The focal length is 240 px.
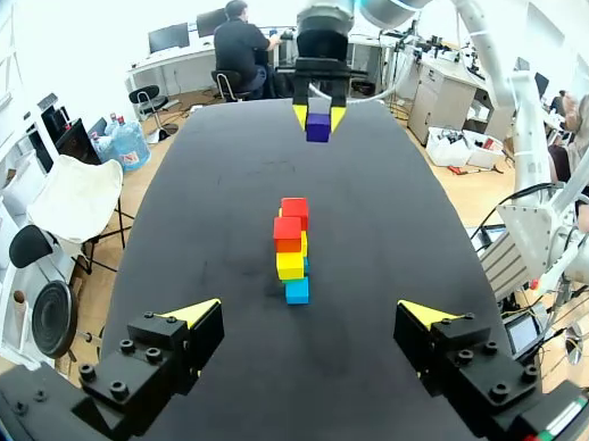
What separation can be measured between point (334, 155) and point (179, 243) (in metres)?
0.394

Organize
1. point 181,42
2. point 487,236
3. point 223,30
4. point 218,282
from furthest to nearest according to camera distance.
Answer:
point 181,42
point 223,30
point 487,236
point 218,282

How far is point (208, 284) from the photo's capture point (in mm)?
349

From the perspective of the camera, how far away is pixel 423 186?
0.480 meters

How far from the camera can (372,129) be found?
633 mm

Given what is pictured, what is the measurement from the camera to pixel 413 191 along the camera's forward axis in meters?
0.472

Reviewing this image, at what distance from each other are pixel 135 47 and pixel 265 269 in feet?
10.879

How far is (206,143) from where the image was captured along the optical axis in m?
0.596

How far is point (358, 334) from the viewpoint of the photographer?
298mm

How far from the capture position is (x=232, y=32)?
1.286 m

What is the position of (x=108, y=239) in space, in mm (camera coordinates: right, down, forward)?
(-1310, 136, 1305)

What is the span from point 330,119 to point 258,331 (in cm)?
30.6

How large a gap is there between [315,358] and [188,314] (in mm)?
251

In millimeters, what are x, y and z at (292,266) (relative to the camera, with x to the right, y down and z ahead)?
(-2, 53, 275)

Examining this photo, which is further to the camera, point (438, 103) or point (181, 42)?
point (181, 42)

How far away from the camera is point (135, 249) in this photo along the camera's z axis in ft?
1.267

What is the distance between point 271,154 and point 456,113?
1.987m

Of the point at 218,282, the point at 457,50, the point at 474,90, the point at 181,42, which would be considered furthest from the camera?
the point at 181,42

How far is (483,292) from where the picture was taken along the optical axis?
315 mm

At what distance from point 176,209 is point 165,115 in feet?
9.000

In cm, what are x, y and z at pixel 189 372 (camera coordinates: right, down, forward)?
(-3.9, 5.5, 6.9)

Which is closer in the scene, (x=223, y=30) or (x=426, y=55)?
(x=223, y=30)

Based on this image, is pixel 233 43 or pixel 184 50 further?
pixel 184 50
